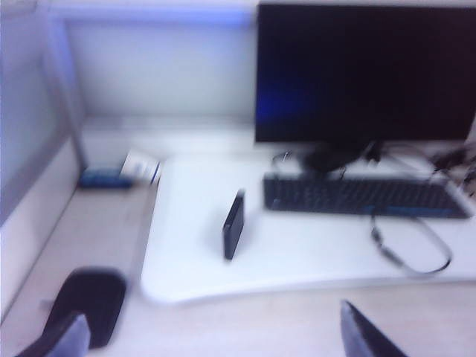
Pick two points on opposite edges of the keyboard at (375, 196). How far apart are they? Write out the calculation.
Physical size ≈ 42.6 cm
Opposite edges: (264, 192), (454, 199)
Size in the image = sqrt((454 - 264)^2 + (199 - 192)^2) = 190 px
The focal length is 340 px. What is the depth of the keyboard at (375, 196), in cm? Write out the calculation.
Depth = focal length * physical size / size in the image = 340 * 42.6 / 190 = 76.2 cm
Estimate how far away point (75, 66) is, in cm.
80.4
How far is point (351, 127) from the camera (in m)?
0.825
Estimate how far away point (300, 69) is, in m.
0.744
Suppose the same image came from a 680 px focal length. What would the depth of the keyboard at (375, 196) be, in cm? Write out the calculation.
Depth = focal length * physical size / size in the image = 680 * 42.6 / 190 = 152.5 cm
